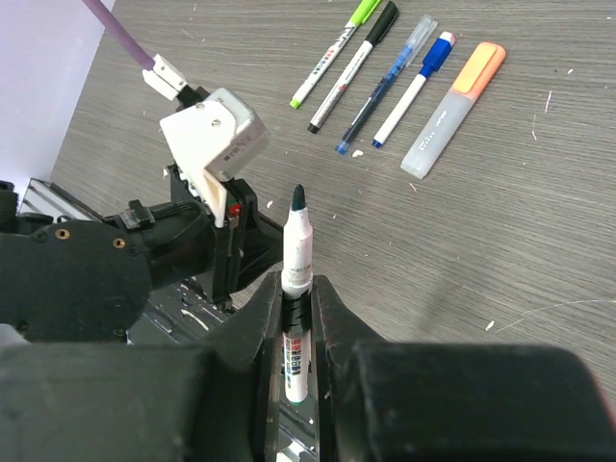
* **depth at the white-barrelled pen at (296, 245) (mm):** 106
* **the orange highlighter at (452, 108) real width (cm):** 2
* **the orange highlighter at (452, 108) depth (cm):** 30
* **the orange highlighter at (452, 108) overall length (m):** 0.12
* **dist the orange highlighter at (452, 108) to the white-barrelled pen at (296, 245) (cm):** 25
